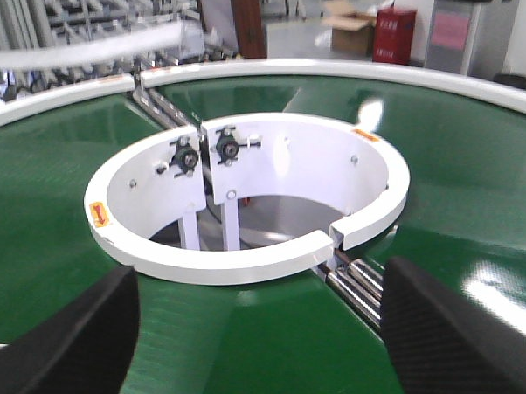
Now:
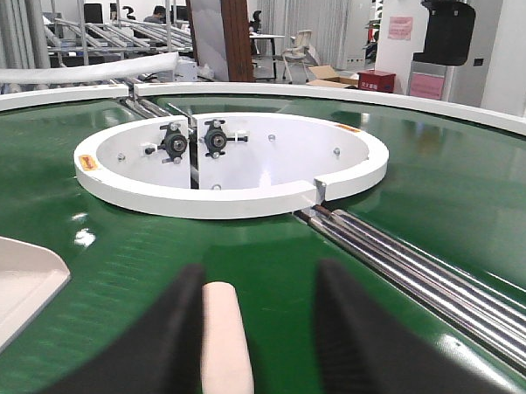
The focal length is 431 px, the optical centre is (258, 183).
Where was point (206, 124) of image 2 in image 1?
[217, 133]
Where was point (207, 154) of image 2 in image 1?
[220, 162]
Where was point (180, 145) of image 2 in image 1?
[191, 160]
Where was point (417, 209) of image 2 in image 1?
[439, 253]
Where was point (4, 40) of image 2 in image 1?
[3, 16]
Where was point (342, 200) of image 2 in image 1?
[361, 245]
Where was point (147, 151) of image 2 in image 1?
[158, 171]
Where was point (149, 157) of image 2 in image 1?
[161, 176]
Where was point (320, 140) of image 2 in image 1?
[336, 145]
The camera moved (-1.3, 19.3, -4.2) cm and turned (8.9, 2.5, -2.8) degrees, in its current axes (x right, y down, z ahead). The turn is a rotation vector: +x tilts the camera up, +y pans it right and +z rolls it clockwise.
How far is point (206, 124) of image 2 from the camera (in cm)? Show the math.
In image 1: (217, 133)
Lens distortion: small
Without the rotation = (217, 133) rotated by (-8.9, -2.5, 2.8) degrees = (199, 198)
Parallax in y = 198 - 124 = 74 px
Pixels from centre = 198 - 183 = 15 px
Depth = (focal length · move down - pixels from centre · move ahead) / parallax = (431 · 19.3 - 15 · (-4.2)) / 74 = (8318.3 - (-63)) / 74 = 8381.3 / 74 = 113.3 cm
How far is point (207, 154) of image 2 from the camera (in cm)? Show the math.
In image 1: (220, 162)
Lens distortion: small
Without the rotation = (220, 162) rotated by (-8.9, -2.5, 2.8) degrees = (200, 227)
Parallax in y = 227 - 154 = 73 px
Pixels from centre = 227 - 183 = 44 px
Depth = (focal length · move down - pixels from centre · move ahead) / parallax = (431 · 19.3 - 44 · (-4.2)) / 73 = (8318.3 - (-184.8)) / 73 = 8503.1 / 73 = 116.5 cm
